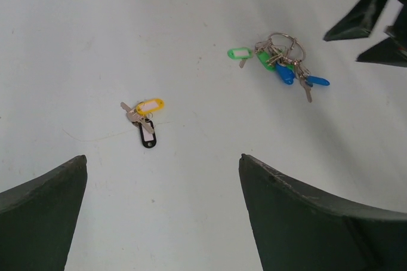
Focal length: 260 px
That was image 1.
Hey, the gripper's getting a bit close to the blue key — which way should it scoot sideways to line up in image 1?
right
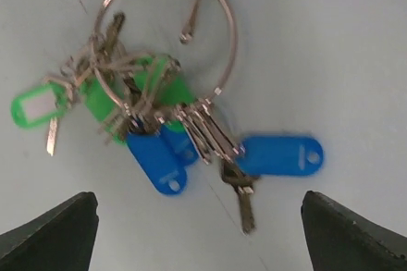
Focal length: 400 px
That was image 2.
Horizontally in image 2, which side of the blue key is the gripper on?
left
